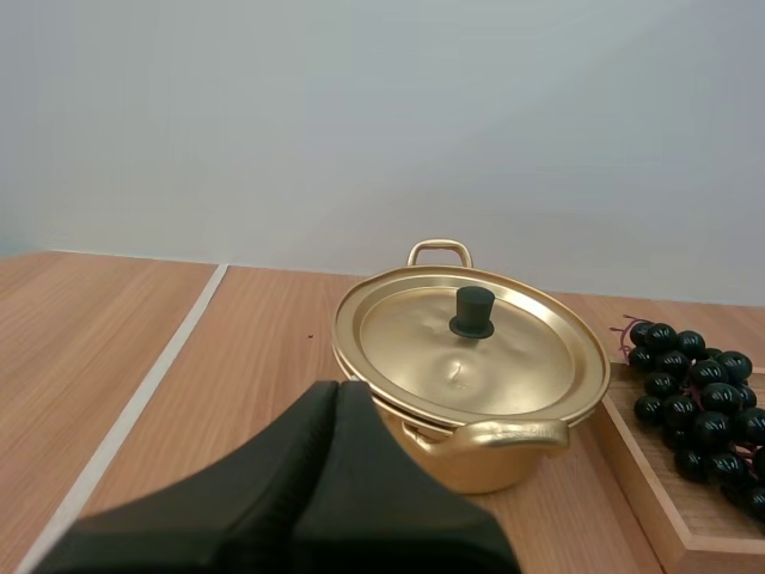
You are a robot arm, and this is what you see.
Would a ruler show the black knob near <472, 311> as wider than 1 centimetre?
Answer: yep
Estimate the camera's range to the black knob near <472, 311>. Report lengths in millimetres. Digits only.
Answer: 273
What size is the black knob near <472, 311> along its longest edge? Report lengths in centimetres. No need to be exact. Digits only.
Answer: 3
